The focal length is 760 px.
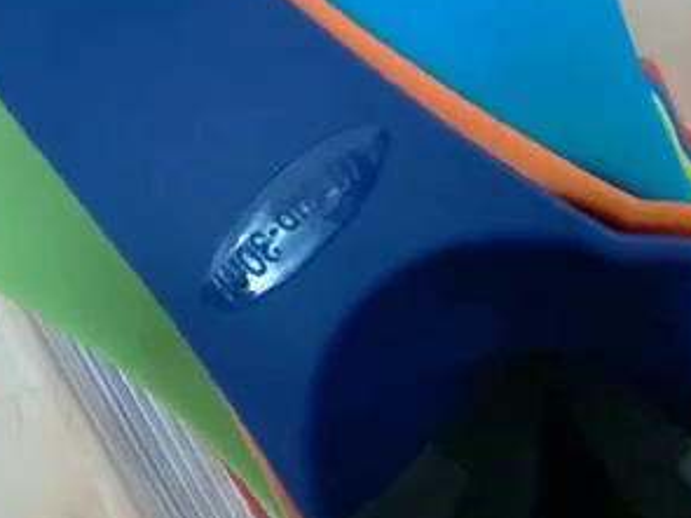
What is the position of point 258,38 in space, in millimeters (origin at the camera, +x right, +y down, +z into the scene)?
(-10, -26, 93)

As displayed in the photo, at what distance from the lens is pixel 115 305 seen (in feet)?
0.332

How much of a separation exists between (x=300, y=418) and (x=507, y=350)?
2.6 cm

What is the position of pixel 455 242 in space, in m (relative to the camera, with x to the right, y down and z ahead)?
(0.013, -0.002, 0.088)

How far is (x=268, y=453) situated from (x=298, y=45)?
0.049 meters

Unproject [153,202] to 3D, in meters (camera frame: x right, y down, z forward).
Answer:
(-0.023, -0.007, 0.096)

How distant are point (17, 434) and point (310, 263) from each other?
117mm

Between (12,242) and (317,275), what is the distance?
0.042 m

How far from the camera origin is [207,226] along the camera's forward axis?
0.094 metres

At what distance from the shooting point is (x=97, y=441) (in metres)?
0.177

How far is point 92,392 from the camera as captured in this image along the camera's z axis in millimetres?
176

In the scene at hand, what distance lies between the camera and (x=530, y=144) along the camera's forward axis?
90 millimetres

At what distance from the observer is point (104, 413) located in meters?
0.176

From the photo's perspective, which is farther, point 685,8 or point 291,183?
point 685,8

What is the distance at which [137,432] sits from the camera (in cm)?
17.6

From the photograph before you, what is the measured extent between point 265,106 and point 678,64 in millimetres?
106

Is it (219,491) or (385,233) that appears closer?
(385,233)

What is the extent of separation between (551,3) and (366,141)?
0.030 metres

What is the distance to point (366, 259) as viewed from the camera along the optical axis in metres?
0.090

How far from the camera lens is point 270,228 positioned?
0.092 m

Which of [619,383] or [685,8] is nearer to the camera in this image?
[619,383]
